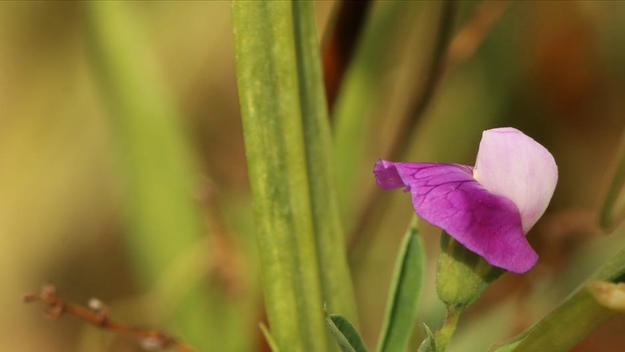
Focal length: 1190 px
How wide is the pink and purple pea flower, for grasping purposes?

Around 1.1 cm

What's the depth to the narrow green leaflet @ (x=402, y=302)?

Around 8.9 cm

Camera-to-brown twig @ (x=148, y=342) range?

Around 9.8 cm

